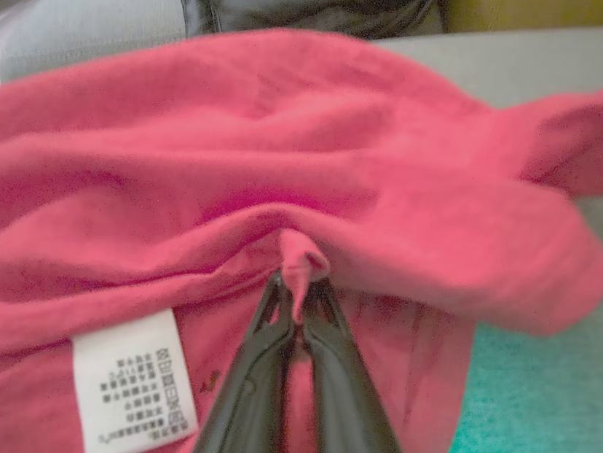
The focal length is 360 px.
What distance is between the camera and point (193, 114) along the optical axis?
0.497 ft

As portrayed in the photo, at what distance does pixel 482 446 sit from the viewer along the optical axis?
0.094 m

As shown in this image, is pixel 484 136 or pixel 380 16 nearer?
pixel 484 136

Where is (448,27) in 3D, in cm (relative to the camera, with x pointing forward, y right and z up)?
(40.1, 16.5, 22.3)

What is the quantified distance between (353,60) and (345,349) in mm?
135

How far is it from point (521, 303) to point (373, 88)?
0.109m

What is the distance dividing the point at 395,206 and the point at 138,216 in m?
0.083

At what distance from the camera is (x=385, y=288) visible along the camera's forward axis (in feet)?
0.319

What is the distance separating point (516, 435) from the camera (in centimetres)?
9.4

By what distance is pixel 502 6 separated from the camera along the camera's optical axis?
0.362 m

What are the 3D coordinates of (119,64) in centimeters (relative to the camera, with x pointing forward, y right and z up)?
(15.5, -8.1, 7.2)

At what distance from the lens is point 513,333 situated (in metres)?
0.108

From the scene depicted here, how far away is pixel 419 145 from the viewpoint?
140 millimetres

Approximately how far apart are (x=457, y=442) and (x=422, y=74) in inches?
5.47

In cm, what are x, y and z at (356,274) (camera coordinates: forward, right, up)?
(9.9, 1.5, -1.3)

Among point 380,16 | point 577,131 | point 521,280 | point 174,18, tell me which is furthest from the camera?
point 174,18

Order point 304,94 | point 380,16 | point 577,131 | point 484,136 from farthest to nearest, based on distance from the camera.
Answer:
point 380,16, point 304,94, point 484,136, point 577,131

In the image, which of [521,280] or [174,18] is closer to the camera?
[521,280]

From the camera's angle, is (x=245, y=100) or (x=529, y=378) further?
(x=245, y=100)

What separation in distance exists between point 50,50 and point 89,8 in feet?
0.228

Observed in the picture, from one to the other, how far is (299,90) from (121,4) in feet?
1.272

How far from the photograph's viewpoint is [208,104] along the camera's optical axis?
0.154m

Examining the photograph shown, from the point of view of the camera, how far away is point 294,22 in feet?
1.078
